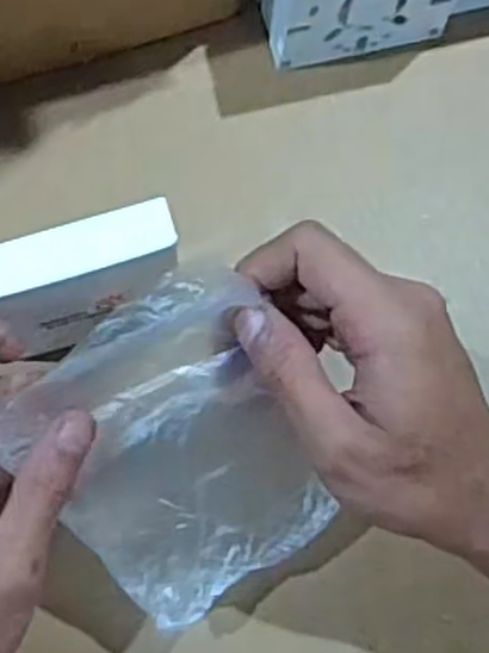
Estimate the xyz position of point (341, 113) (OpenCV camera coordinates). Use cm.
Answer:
(4.8, -10.7, 47.9)

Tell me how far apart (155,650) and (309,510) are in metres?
0.09

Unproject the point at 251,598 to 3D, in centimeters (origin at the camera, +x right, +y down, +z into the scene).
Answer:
(0.3, 12.0, 39.6)

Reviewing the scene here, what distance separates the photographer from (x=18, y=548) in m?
0.31

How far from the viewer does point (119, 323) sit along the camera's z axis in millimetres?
331

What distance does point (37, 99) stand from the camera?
46.4 cm

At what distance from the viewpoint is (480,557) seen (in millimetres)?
324

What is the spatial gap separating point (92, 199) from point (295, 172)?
10.2 cm

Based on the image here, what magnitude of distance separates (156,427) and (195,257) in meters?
0.12

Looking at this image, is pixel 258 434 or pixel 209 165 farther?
pixel 209 165

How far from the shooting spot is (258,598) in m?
0.40

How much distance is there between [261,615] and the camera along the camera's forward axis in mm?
394

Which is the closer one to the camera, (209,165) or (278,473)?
(278,473)

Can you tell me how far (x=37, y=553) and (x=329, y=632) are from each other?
146mm

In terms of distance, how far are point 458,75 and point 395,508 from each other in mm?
261

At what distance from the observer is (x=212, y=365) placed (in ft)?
1.13

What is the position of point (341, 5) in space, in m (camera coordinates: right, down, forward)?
(0.044, -0.148, 0.444)

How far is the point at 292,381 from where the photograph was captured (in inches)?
12.58

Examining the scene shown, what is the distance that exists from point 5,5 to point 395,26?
19.0cm

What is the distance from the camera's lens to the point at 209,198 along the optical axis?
0.45 metres

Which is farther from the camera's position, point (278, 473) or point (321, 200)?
point (321, 200)
